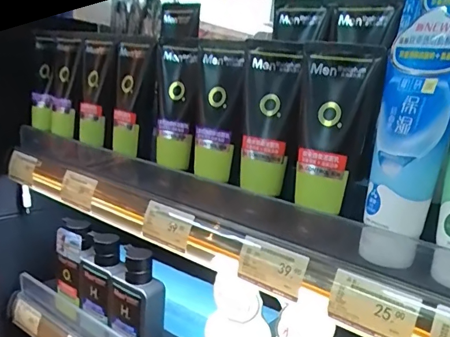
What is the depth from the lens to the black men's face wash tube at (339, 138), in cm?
35.4
